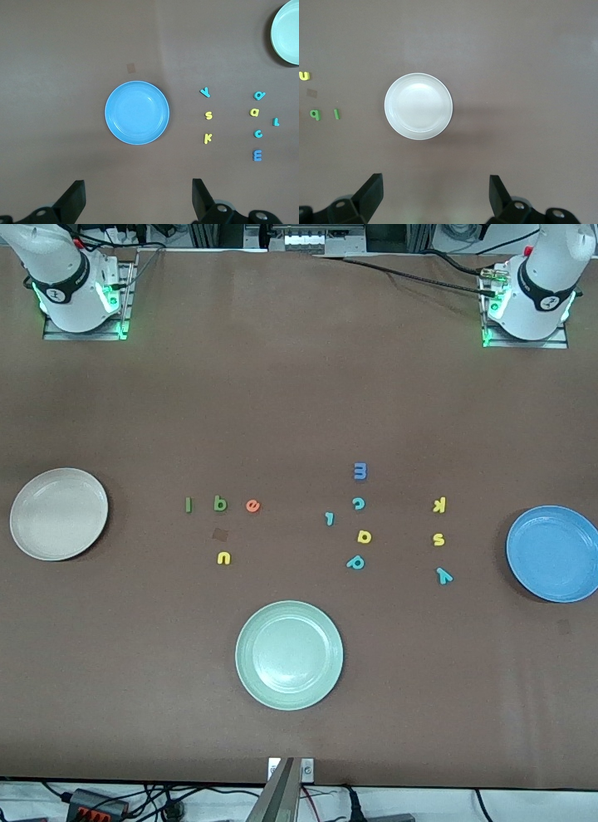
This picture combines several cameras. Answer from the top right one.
In the eye-in-hand camera, how far vertically is the beige plate at <418, 105> from the gripper's approach line?
(a) 36mm down
(b) 36mm up
b
Looking at this photo, what's the depth of the beige plate at <418, 105>?
(a) 789mm
(b) 261mm
(c) 545mm
(d) 377mm
c
left or right to line up w/ the beige plate at <418, 105>?
(a) right
(b) left
b
